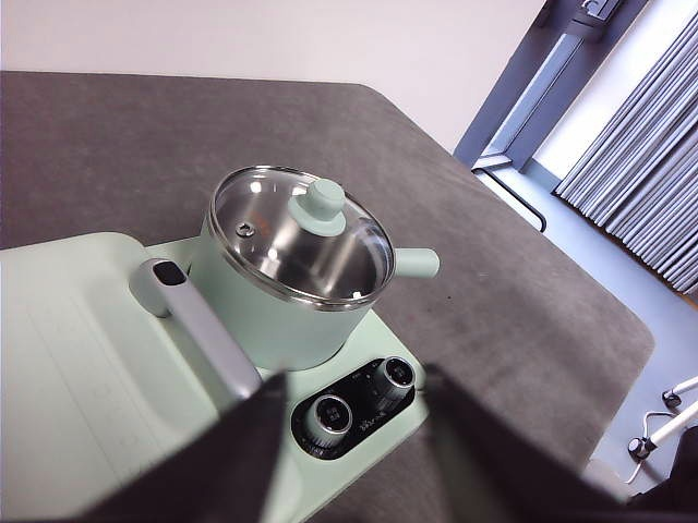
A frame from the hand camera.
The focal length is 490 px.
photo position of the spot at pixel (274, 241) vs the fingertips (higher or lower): Higher.
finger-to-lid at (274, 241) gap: 25.9 centimeters.
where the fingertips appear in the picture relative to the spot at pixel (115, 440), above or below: Above.
